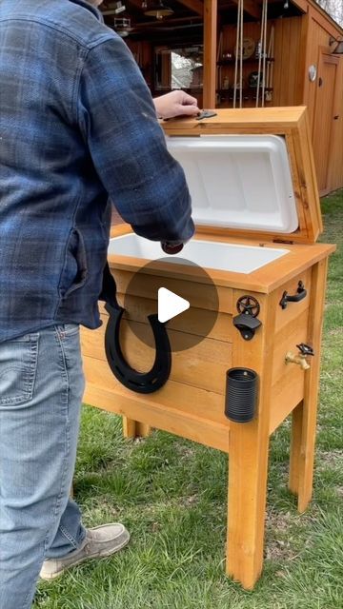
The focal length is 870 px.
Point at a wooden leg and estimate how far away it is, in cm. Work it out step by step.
Position in the image: (310, 401)
Opposite edges: (298, 509), (321, 262)
Apparent span = sqrt((321 - 298)^2 + (509 - 262)^2) = 248 px
Actual span ≈ 76.0 cm
Depth = focal length * actual span / apparent span = 870 * 76.0 / 248 = 266.6 cm
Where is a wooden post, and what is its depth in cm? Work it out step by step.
Position in the image: (252, 457)
Opposite edges: (243, 585), (263, 297)
Apparent span = sqrt((263 - 243)^2 + (585 - 297)^2) = 289 px
Actual span ≈ 76.3 cm
Depth = focal length * actual span / apparent span = 870 * 76.3 / 289 = 229.7 cm
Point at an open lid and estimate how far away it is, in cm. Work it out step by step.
Position in the image: (251, 172)
Opposite edges: (171, 121), (321, 225)
Apparent span = sqrt((321 - 171)^2 + (225 - 121)^2) = 183 px
Actual span ≈ 52.3 cm
Depth = focal length * actual span / apparent span = 870 * 52.3 / 183 = 248.6 cm
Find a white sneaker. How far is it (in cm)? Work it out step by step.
Position in the image: (89, 549)
Opposite edges: (40, 575), (126, 529)
Apparent span = sqrt((126 - 40)^2 + (575 - 529)^2) = 98 px
Actual span ≈ 28.2 cm
Depth = focal length * actual span / apparent span = 870 * 28.2 / 98 = 250.3 cm
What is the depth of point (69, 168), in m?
1.832
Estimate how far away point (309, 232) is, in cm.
248.2
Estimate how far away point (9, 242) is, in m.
1.819
